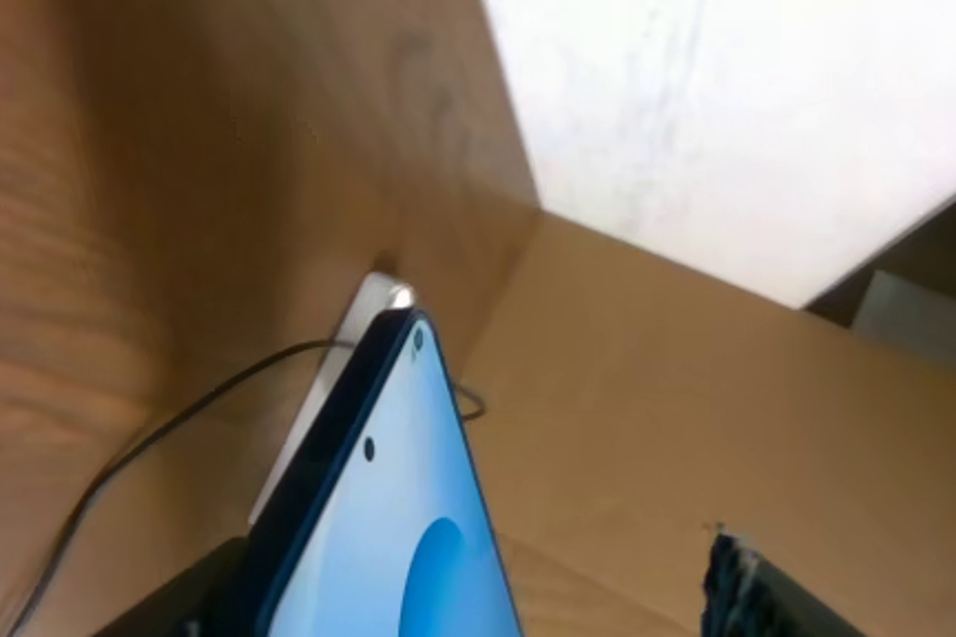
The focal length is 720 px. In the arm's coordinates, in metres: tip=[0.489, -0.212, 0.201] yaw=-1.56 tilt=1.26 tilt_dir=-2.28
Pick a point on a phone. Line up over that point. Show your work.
Phone: pixel (372, 593)
Spot straight below the gripper: (379, 530)
Error right in the picture ~ -0.007 m
Error up in the picture ~ -0.002 m
Picture right, in the arm's axes = (cos(yaw), sin(yaw)) = (cos(-1.56), sin(-1.56)) = (0.011, -1.000)
Picture up, in the arm's axes = (-sin(yaw), cos(yaw)) = (1.000, 0.011)
Move = error right * picture right + error up * picture up = -0.007 * (0.011, -1.000) + (-0.002) * (1.000, 0.011) = (-0.002, 0.007) m
Target = tip + move = (0.489, -0.212) + (-0.002, 0.007) = (0.487, -0.205) m
Length of the move = sqrt((-0.002)**2 + 0.007**2) = 0.007 m
Lined up to begin with (within 0.02 m)? 0.007 < 0.02, so yes
